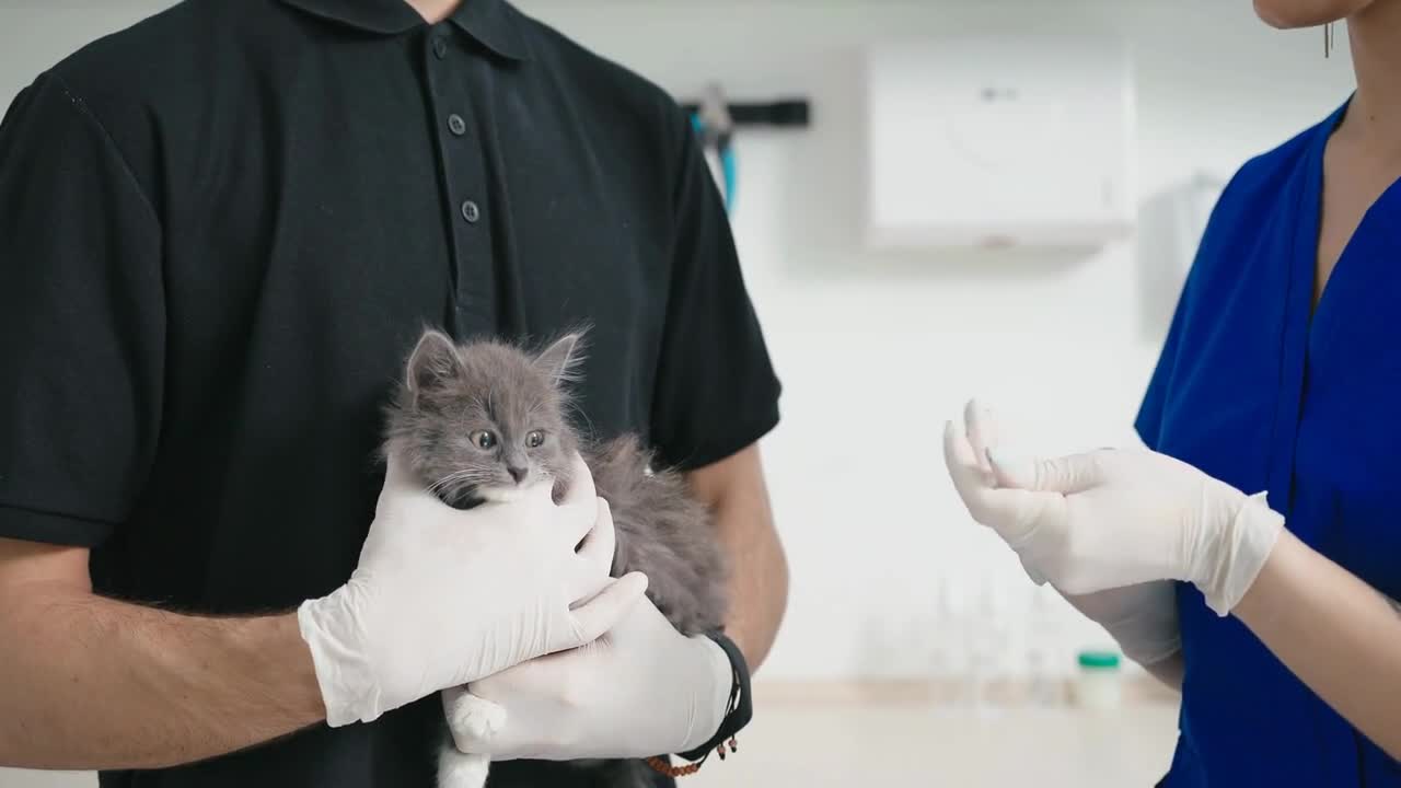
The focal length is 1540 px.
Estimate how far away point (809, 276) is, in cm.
176.4
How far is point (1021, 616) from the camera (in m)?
1.760
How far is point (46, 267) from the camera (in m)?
0.863
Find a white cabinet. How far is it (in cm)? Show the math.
Location: (1000, 140)
Edge pixels: (869, 146), (1132, 135)
Span in pixels = √((1132 − 869)² + (146 − 135)²) = 263 px
Actual span ≈ 28.9 cm
Depth = focal length × actual span / span in pixels = 1540 × 28.9 / 263 = 169.2 cm
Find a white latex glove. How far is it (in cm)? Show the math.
Location: (463, 593)
Edge pixels: (311, 655), (611, 534)
Span in pixels = √((611 − 311)² + (655 − 534)²) = 323 px
Actual span ≈ 18.7 cm
Depth = focal length × actual span / span in pixels = 1540 × 18.7 / 323 = 89.2 cm
